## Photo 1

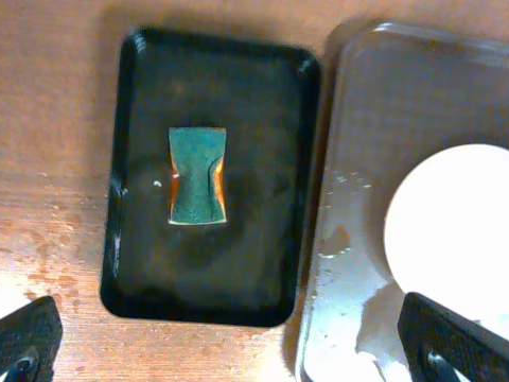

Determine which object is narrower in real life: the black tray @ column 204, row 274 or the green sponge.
green sponge
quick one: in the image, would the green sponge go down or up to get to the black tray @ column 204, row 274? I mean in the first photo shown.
down
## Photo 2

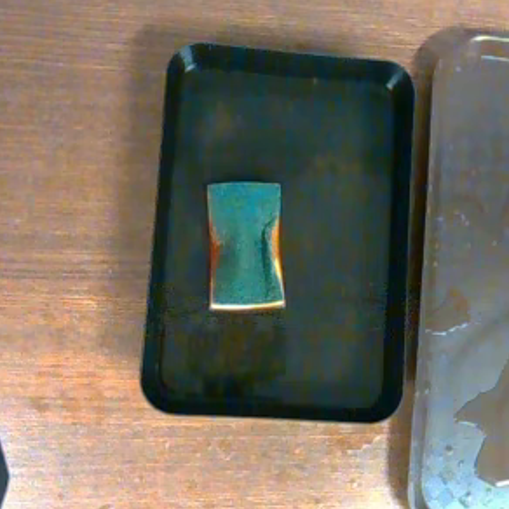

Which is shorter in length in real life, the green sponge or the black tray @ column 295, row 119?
green sponge
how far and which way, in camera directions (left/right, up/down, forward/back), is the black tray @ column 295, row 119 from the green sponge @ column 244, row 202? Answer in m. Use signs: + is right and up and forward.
0.038, 0.071, 0.038
